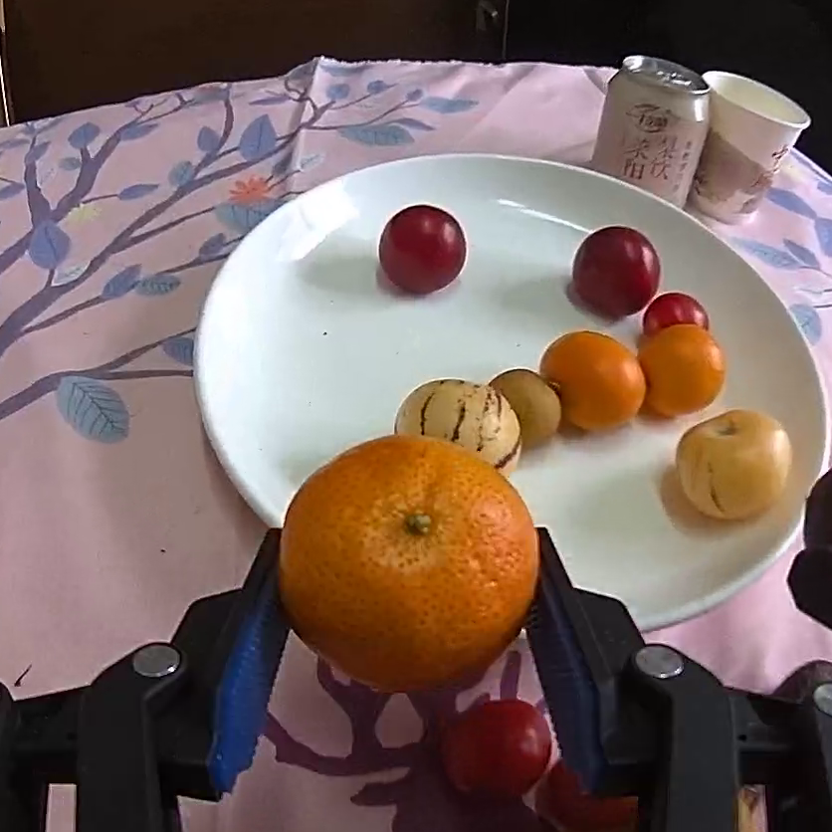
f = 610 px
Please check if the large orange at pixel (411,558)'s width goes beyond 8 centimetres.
no

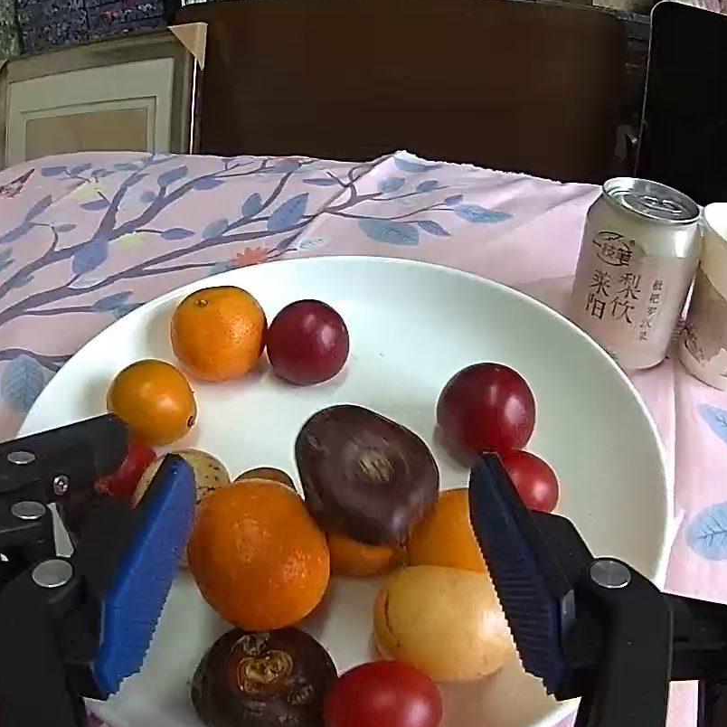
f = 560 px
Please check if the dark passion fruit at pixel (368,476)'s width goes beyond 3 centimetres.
yes

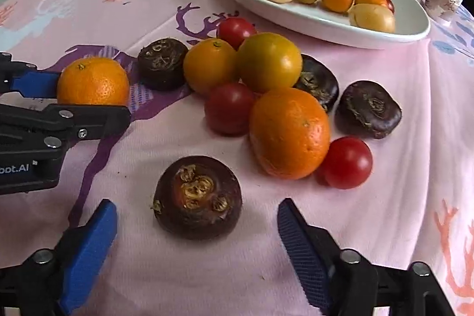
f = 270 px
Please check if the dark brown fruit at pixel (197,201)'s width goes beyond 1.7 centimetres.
yes

